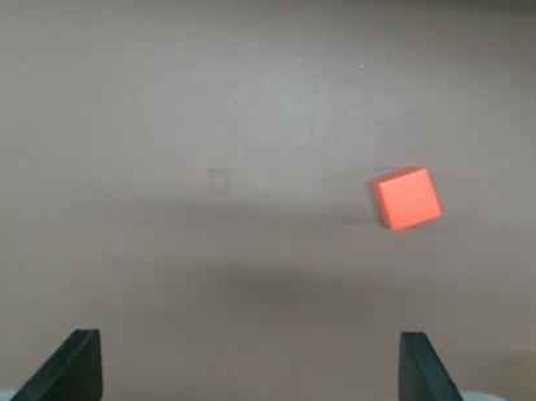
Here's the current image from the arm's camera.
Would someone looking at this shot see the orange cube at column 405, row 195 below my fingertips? No.
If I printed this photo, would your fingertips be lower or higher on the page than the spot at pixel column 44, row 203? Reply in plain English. In the photo, the fingertips appear lower than the spot at pixel column 44, row 203.
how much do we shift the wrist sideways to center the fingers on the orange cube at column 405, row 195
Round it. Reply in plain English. The side-to-side move that centers the gripper on the orange cube at column 405, row 195 is 5 inches to the right.
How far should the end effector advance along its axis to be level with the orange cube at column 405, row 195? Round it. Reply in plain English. Only counting the approach direction, the orange cube at column 405, row 195 is forward of the fingertip plane by 13 inches.
